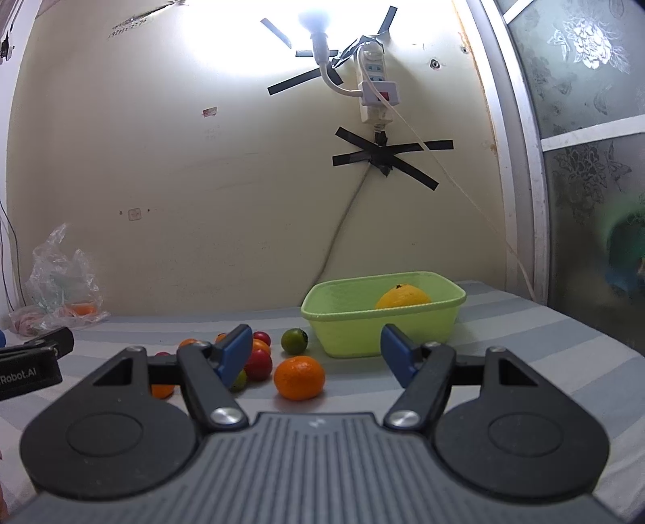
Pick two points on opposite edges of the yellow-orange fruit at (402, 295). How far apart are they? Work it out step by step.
Physical size ~ 5.0 cm
Endpoints: (380, 297), (426, 293)
Size in pixels = sqrt((426 - 380)**2 + (297 - 293)**2) = 46 px
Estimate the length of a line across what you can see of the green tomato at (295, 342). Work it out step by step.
Physical size ~ 3.1 cm
Endpoints: (280, 342), (308, 342)
Size in pixels = 308 - 280 = 28 px
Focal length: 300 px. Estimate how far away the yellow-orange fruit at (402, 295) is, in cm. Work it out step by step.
Distance = focal length * physical size / size in pixels = 300 * 5.0 / 46 = 32.6 cm
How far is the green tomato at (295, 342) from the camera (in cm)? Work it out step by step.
Distance = focal length * physical size / size in pixels = 300 * 3.1 / 28 = 33.2 cm
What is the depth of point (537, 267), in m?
0.482
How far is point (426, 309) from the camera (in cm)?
26.7
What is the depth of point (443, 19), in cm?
47.3
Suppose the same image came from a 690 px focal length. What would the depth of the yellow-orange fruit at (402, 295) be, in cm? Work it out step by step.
Distance = focal length * physical size / size in pixels = 690 * 5.0 / 46 = 75.0 cm
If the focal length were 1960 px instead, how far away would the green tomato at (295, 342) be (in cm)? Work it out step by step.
Distance = focal length * physical size / size in pixels = 1960 * 3.1 / 28 = 217.0 cm
